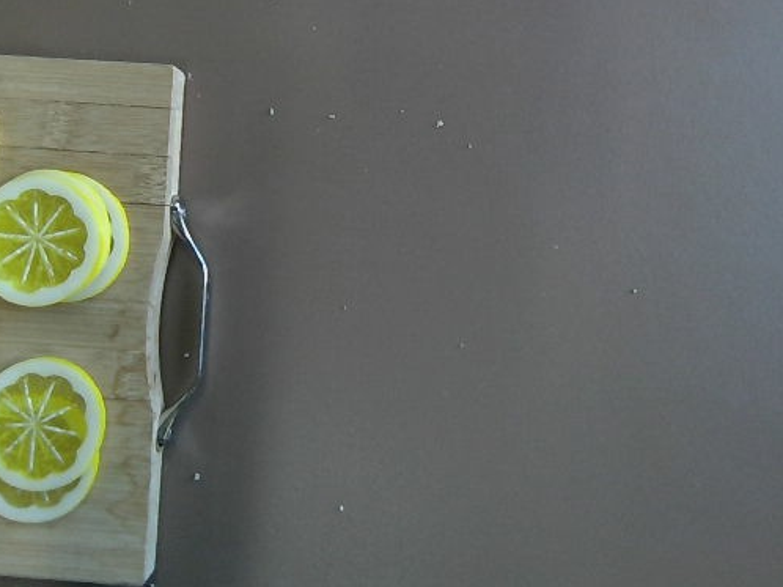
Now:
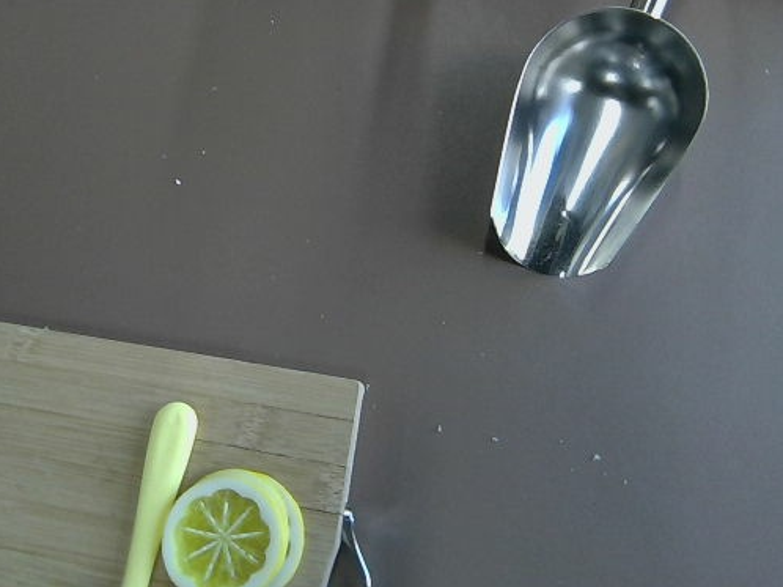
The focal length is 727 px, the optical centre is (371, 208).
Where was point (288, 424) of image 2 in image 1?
[98, 118]
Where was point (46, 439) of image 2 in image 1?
out of view
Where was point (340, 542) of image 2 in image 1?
[171, 233]
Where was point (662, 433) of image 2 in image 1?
[509, 92]
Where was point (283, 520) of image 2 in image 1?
[102, 215]
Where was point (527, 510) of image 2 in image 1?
[369, 184]
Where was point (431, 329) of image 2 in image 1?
[255, 5]
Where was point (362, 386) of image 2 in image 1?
[179, 71]
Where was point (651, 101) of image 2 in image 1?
out of view
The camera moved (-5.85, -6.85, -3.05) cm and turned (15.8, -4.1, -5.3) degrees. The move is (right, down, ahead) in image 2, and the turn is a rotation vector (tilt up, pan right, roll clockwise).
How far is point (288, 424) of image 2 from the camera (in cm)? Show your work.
Same point in image 1: (98, 118)
Lens distortion: small
Without the rotation = (98, 118) rotated by (-15.8, 4.1, 5.3) degrees = (156, 297)
Shift in x = 156 - 288 = -132 px
Pixels from centre = 156 - 371 = -215 px
Depth = (focal length × move right - pixels from centre × move ahead) / shift = (727 × (-5.85) - (-215) × (-3.05)) / (-132) = (-4252.95 - 655.75) / (-132) = -4908.7 / (-132) = 37.2 cm
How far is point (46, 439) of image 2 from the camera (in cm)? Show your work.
Same point in image 1: out of view, so can't triangulate
Depth ≈ 37.9 cm
